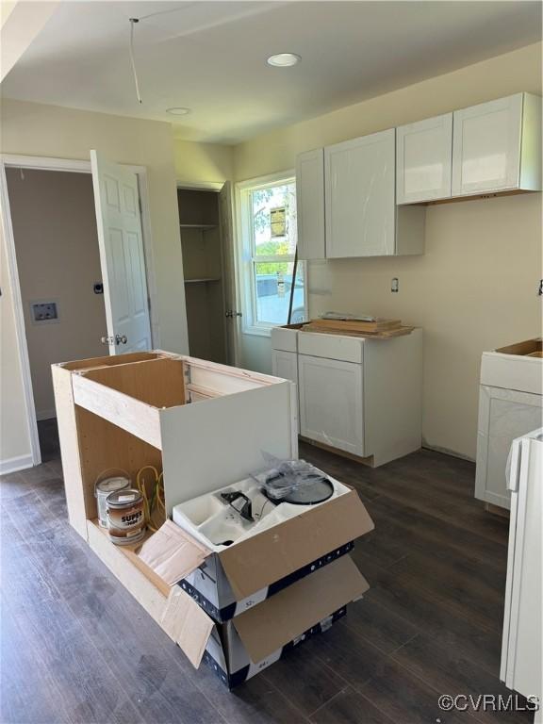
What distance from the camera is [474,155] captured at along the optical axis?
2.80 metres

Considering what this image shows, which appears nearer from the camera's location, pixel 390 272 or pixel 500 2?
pixel 500 2

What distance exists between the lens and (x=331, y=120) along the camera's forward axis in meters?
3.97

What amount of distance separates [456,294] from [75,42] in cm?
264

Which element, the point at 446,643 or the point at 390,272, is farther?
the point at 390,272

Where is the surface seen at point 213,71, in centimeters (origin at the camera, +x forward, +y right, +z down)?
(292, -34, -170)

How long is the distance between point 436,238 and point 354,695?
2.76 m

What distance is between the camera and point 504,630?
1.55 metres

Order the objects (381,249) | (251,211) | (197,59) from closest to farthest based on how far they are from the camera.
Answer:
(197,59) < (381,249) < (251,211)

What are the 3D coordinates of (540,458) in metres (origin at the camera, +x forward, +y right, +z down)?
(1.39, 0.75, 0.27)

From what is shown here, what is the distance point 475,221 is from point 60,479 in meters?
3.27

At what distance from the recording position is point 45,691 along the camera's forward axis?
1728 mm

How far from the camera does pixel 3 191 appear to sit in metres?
3.33

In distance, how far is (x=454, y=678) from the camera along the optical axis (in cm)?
171

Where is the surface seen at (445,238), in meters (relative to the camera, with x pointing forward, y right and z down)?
(3.38, 1.17, -0.84)

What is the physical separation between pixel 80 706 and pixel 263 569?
0.81 meters

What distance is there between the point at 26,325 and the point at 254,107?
291 cm

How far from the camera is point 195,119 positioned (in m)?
3.95

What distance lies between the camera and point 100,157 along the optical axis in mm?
3109

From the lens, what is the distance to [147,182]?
159 inches

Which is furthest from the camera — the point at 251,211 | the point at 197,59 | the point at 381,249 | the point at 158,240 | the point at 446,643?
the point at 251,211

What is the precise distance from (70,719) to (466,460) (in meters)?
2.78

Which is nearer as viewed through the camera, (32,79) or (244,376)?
(244,376)
